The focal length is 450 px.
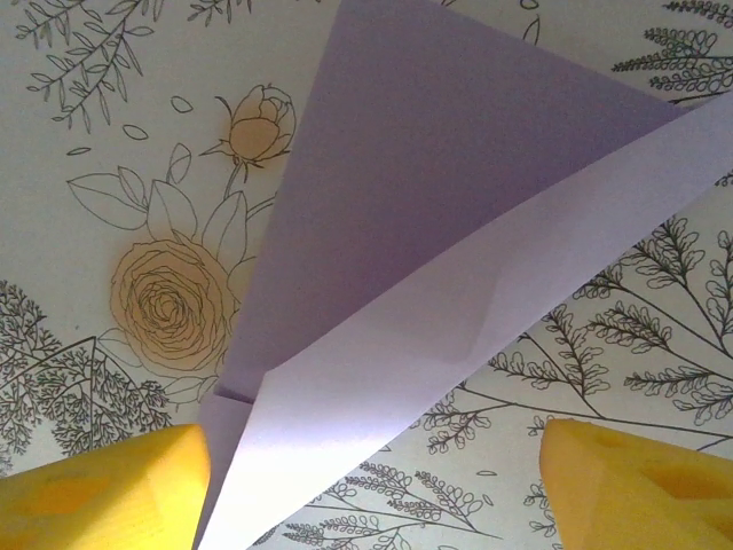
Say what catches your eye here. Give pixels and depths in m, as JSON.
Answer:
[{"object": "paper plane", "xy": [459, 229], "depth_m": 0.103}]

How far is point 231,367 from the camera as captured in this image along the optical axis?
12.4cm

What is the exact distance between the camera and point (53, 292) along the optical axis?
0.13 metres

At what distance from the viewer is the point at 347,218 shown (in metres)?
0.11

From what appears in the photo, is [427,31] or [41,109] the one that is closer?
[427,31]

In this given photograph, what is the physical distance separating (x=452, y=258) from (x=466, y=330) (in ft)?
0.06

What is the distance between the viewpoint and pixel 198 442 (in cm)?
8.9

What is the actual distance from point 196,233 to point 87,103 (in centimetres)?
4.5

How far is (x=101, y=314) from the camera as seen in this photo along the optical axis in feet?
0.43

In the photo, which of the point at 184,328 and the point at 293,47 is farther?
the point at 184,328

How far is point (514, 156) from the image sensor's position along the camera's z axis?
97 mm

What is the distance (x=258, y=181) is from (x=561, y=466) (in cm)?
9.2

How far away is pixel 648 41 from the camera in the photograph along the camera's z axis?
0.290 feet

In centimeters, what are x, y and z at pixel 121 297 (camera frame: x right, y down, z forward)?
(-7.2, 0.7, 12.9)

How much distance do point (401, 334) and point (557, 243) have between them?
0.136ft

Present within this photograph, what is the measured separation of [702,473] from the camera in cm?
6.9

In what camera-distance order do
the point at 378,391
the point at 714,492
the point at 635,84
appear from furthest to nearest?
1. the point at 378,391
2. the point at 635,84
3. the point at 714,492

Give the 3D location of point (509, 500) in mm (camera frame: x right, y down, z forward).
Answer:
(37, 59, 117)
